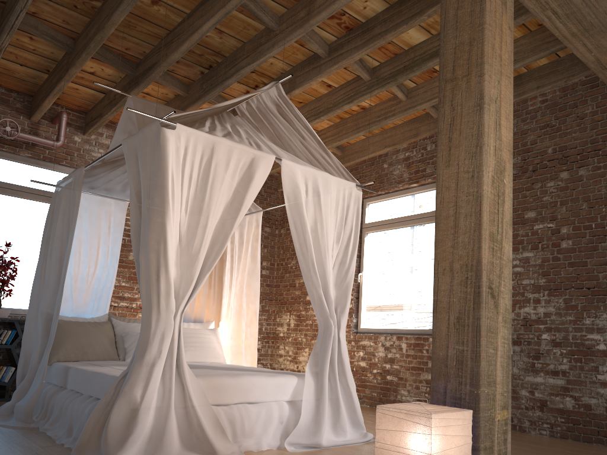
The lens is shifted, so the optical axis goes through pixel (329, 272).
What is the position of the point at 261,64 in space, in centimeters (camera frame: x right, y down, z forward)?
(-63, -190, 477)

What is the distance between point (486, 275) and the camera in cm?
251

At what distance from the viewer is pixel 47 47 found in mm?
5001

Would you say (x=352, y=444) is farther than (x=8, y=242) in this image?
No

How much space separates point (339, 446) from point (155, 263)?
6.19 ft

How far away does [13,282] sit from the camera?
19.0 feet

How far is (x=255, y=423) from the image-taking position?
366 centimetres

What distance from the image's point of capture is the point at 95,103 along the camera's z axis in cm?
610

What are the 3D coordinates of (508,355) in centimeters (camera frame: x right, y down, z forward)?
(90, 41, 260)

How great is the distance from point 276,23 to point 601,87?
9.86 feet

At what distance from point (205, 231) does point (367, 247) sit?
12.2ft

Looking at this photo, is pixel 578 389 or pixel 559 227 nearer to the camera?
pixel 578 389

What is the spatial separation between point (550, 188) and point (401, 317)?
2.24 meters

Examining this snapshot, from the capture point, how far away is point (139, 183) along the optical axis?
3.52 m

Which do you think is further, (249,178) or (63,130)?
(63,130)

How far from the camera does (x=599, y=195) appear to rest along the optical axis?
4.69 metres

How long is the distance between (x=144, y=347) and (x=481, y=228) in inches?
80.4

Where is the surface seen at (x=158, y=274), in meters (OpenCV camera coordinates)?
(-1.04, 0.01, 3.18)

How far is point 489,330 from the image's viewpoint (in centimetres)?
249

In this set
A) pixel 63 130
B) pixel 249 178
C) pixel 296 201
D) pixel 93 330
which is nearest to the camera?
pixel 249 178

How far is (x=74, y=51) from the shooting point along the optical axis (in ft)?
15.9

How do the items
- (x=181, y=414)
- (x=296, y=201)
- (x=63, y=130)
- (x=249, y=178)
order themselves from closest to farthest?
(x=181, y=414), (x=249, y=178), (x=296, y=201), (x=63, y=130)

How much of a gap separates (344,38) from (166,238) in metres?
2.71
